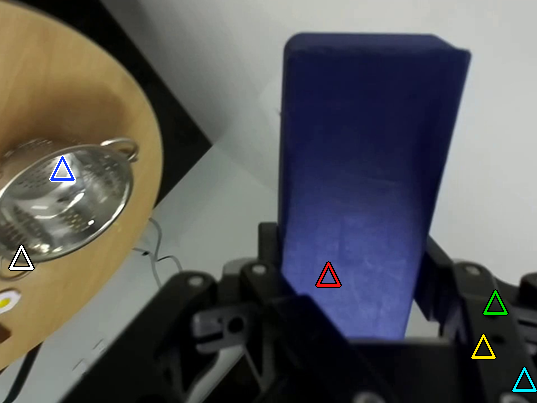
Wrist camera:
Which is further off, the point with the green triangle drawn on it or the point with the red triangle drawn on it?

point with the red triangle drawn on it

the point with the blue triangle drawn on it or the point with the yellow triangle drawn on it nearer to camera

point with the yellow triangle drawn on it

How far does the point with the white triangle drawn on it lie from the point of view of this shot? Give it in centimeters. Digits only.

67.1

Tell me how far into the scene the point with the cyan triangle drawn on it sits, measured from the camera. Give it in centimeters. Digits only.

7.5

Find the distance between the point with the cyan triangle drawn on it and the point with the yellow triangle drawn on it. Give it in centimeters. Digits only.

1.1

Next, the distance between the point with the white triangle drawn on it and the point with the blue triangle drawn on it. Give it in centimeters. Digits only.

16.1

